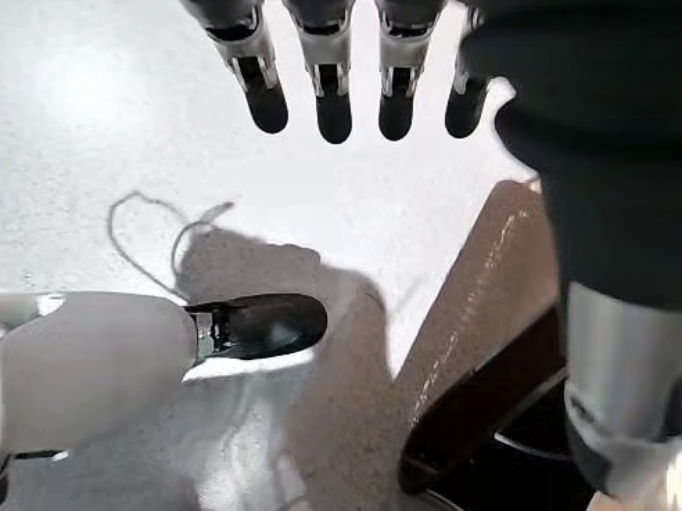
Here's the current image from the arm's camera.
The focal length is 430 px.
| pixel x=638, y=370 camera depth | 0.075m |
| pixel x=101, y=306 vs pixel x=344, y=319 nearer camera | pixel x=101, y=306 |
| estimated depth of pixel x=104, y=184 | 0.482m |
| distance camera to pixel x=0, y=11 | 0.488m |
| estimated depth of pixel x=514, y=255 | 0.544m |
